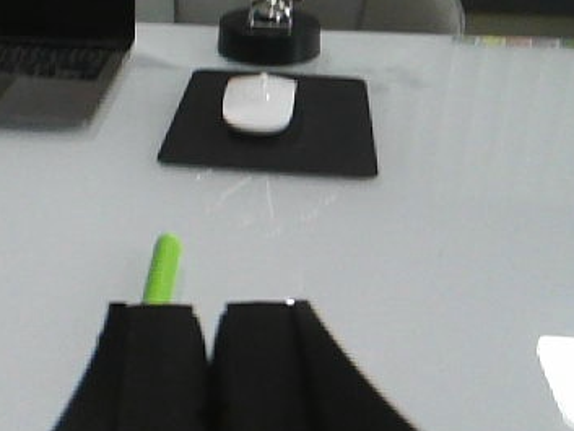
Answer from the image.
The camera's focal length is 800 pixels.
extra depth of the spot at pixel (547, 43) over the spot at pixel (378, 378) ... 19.2 in
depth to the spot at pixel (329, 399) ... 3.8 in
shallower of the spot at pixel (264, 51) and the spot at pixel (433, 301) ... the spot at pixel (433, 301)
